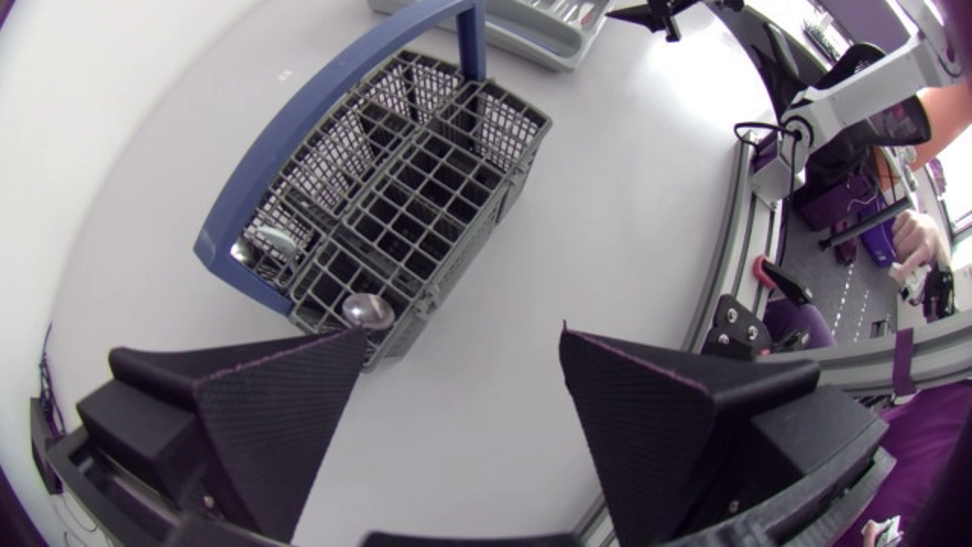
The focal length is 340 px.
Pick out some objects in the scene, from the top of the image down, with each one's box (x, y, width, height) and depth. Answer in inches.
metal spoon: [229, 237, 28, 30], 7.8 in
metal spoon: [342, 293, 53, 38], 7.1 in

